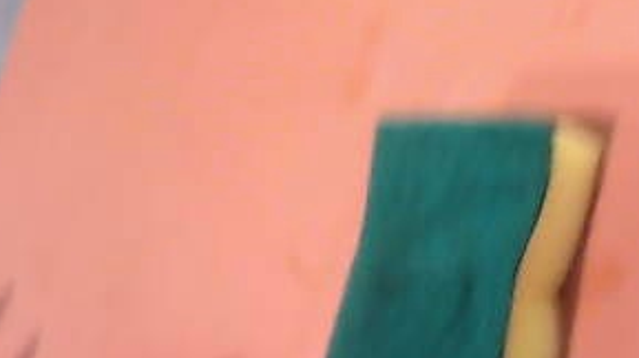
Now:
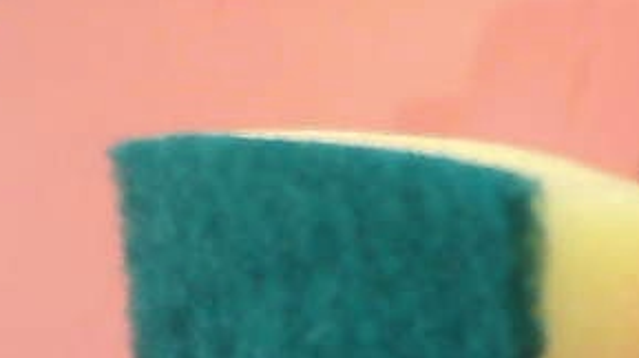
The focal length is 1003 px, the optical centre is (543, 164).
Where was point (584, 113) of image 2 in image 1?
out of view
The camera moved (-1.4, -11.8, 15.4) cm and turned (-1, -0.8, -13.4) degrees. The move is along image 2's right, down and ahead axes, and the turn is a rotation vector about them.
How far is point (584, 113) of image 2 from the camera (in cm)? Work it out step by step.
Match in image 1: out of view, so can't triangulate
Estimated depth ≈ 22.7 cm
